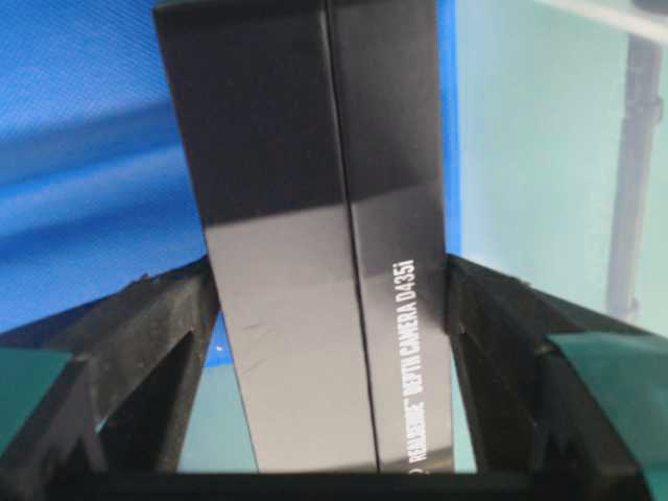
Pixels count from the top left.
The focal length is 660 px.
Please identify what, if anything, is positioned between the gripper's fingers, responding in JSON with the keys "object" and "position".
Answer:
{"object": "dark box with white lettering", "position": "between the two fingers"}
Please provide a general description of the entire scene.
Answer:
A long, dark box with white printed text along one side extends through the middle of the view, with a dark gripper finger on either side of it. Blue material with a fabric-like texture lies behind it on the left, while a pale greenish surface is visible on the right. A blurred, greyish rod-like form appears near the right edge.
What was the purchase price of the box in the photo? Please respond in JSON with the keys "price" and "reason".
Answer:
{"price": null, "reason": "The purchase price cannot be determined from the photo."}
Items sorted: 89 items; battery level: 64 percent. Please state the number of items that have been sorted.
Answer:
89 items
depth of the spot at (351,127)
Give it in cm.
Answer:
13.3 centimeters.
